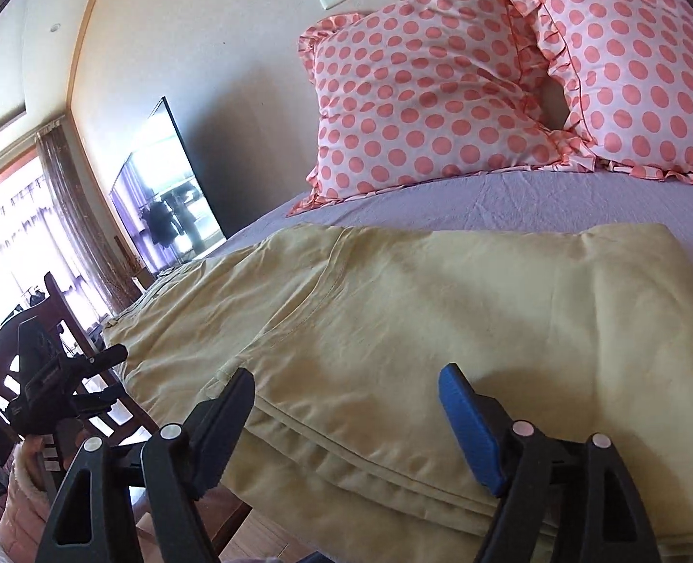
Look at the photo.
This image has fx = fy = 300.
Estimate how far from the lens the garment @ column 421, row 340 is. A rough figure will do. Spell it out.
fifteen centimetres
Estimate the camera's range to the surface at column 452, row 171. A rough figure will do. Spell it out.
forty centimetres
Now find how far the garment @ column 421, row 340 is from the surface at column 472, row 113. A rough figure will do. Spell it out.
thirty-eight centimetres
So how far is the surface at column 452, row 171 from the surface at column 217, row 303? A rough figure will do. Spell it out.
thirty-six centimetres
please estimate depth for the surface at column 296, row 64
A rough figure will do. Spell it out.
sixty centimetres
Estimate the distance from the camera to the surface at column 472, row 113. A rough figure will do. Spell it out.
thirty-six centimetres
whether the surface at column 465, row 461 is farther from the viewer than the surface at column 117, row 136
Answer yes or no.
no
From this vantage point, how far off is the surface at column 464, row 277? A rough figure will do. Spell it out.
eighteen centimetres
